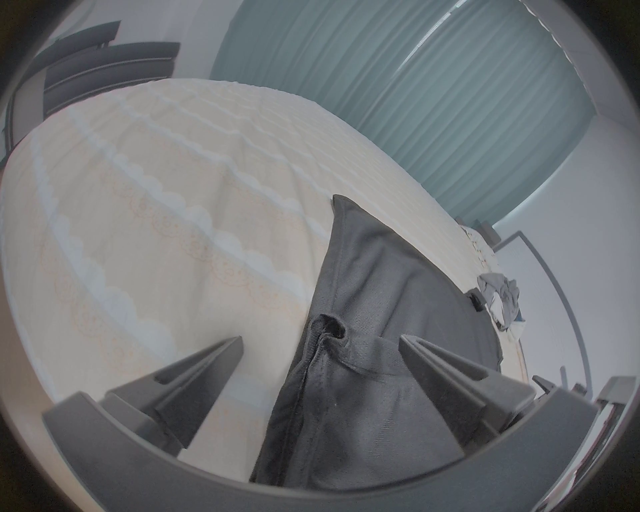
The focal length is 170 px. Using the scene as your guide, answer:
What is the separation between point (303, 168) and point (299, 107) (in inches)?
21.46

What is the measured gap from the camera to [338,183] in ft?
0.90

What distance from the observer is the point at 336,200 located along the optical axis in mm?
218

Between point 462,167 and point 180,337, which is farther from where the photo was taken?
point 462,167

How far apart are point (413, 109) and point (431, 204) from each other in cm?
96.9

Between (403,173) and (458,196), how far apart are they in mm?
1054

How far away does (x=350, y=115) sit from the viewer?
1201 mm

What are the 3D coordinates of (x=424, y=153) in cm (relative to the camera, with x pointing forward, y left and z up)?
(122.0, -91.1, 88.5)

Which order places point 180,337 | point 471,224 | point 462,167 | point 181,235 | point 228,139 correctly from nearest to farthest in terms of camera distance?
point 180,337 → point 181,235 → point 228,139 → point 462,167 → point 471,224

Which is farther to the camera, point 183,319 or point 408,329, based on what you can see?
point 408,329

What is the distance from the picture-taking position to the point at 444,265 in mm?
348

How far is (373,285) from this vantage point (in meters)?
0.16

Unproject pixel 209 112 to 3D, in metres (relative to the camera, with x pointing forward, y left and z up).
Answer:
(0.208, 0.184, 0.242)

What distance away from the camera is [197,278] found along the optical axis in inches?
3.58

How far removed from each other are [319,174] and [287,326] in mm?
228

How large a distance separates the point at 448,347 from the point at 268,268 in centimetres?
24.7

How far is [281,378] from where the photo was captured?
0.09 metres

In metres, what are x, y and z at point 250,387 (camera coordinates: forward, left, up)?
(0.076, 0.037, -0.071)

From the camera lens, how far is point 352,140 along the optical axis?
0.60 m

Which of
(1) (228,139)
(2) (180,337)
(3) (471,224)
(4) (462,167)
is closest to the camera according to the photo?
(2) (180,337)

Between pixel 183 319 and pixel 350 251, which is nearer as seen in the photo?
pixel 183 319

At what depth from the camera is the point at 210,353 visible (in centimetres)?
6.5

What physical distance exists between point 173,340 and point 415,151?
1756 mm
